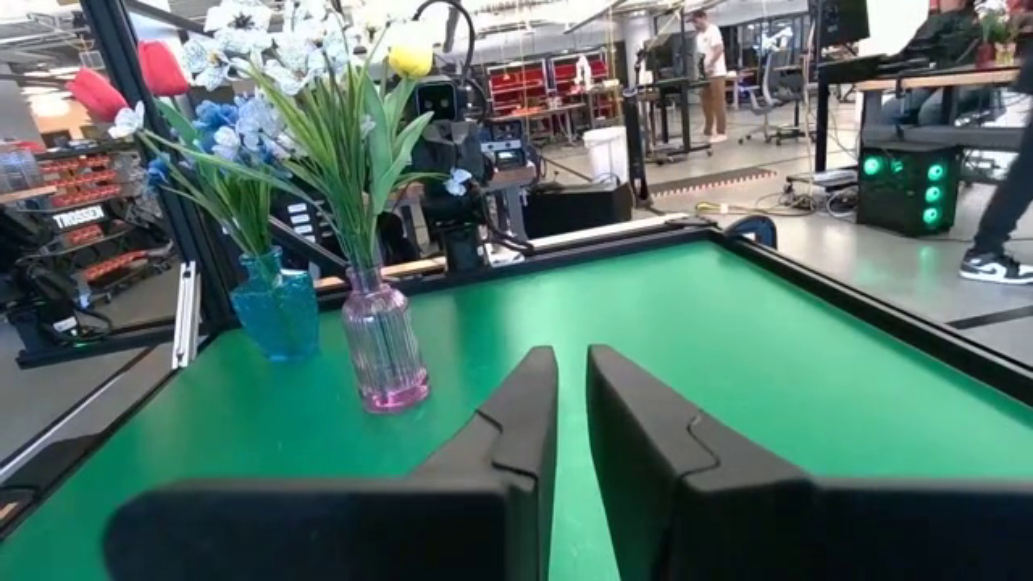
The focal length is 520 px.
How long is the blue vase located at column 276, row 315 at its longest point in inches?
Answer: Around 4.7 inches
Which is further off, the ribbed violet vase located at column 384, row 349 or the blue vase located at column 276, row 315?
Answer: The blue vase
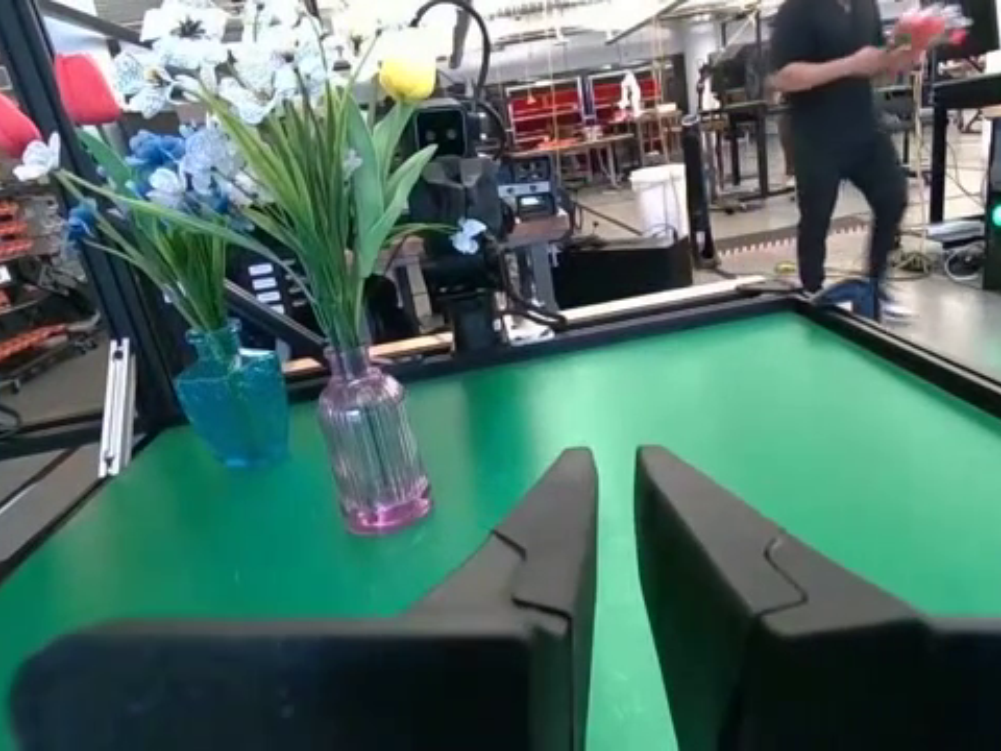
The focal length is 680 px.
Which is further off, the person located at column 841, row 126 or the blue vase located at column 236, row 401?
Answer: The person
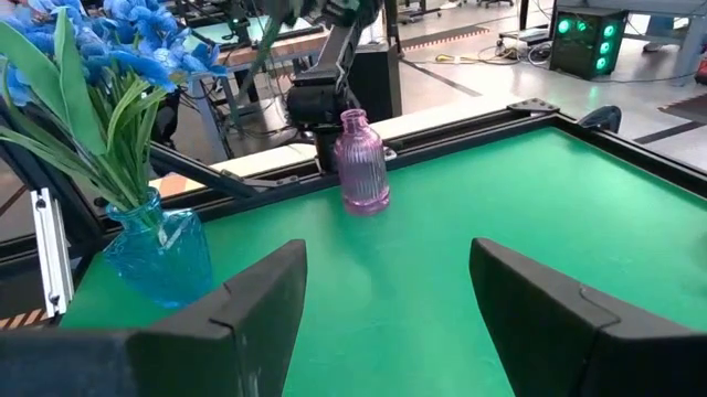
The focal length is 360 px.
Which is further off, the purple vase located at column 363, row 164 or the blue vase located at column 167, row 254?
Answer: The purple vase
